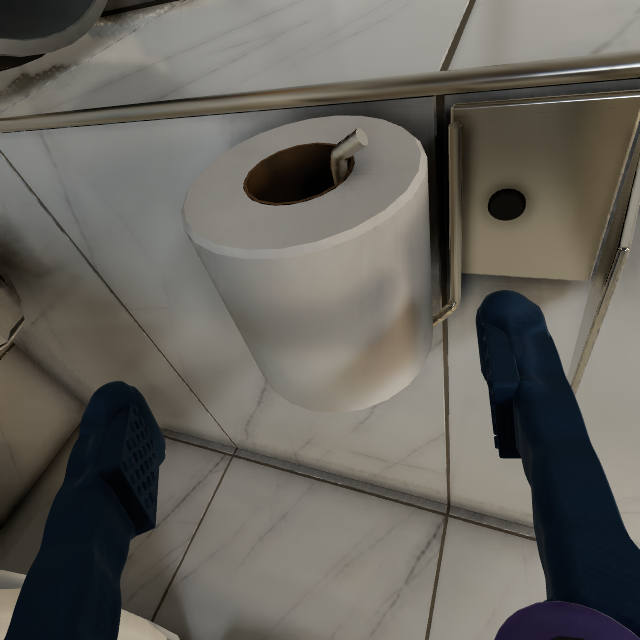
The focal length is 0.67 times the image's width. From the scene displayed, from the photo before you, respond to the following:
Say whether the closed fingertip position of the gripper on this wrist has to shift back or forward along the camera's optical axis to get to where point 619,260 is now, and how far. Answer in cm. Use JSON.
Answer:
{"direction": "back", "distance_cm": 3.2}

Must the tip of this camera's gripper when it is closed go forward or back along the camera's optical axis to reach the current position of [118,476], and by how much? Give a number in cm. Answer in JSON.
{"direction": "back", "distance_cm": 3.4}

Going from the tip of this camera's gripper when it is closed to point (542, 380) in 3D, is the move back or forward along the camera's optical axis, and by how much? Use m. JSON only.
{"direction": "back", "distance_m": 0.043}

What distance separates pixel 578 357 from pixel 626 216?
5.0 centimetres

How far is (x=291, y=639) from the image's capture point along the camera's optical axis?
462mm

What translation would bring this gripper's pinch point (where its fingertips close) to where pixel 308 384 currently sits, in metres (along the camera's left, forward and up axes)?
(0.002, 0.048, -0.010)

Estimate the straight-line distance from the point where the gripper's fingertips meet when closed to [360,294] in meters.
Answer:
0.033

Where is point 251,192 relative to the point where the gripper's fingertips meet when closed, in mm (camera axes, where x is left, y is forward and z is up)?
(23, 31, 66)

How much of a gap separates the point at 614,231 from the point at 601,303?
3.8 centimetres

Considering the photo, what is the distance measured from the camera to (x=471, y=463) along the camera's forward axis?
41.6 cm

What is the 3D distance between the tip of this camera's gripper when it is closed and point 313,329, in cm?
2.4

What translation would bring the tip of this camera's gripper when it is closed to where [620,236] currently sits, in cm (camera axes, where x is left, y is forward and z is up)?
(-7.5, -3.1, 3.7)

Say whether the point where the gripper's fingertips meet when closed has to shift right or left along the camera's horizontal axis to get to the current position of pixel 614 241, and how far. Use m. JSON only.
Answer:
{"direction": "right", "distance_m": 0.086}

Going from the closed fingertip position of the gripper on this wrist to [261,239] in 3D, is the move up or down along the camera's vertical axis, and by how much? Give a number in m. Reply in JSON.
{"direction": "up", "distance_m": 0.042}

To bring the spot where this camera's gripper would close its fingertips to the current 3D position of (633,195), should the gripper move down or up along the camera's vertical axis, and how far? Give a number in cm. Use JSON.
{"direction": "up", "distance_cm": 4.9}

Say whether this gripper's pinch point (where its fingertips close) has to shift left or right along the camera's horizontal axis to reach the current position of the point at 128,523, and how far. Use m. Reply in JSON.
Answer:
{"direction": "left", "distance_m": 0.043}

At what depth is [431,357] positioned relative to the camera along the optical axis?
31.2cm

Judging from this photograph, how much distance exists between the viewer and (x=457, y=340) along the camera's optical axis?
0.946ft

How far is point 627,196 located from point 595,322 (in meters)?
0.036

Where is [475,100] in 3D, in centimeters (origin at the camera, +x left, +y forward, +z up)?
(-6.3, 17.4, 8.8)
